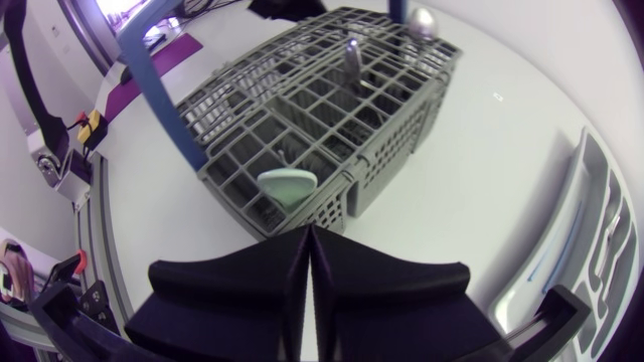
Prompt: Find the depth of the point at (469, 226). Give it in metres. Digits only.
Response: 0.191

Prompt: At what distance from the camera does the point at (179, 98) appear, in metres? Digits only.
Response: 0.376

Prompt: depth from camera for the point at (396, 51)
Give it in metres. Digits only.
Response: 0.162

Prompt: Which of the point at (284, 68) and the point at (411, 174) is at the front, depth-wise?
Response: point at (284, 68)

Prompt: Tell me the distance from the viewpoint to the point at (226, 75). Give it in metres. Digits only.
Response: 0.167

